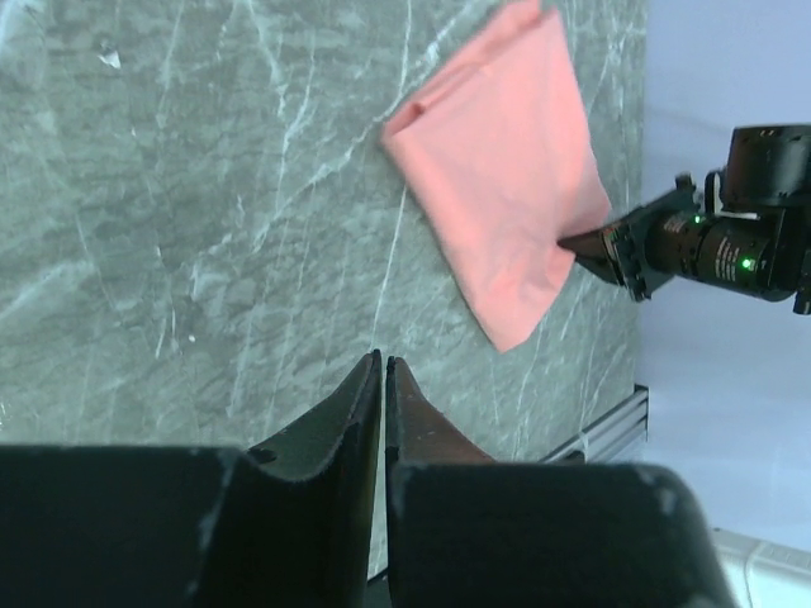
**In gripper-forward terms, how far away is the pink cloth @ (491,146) from the tips in centimeters?**
about 31 cm

**Tell me the sideways offset of the pink cloth relative to the end effector. Give it in centimeters.**
8 cm right

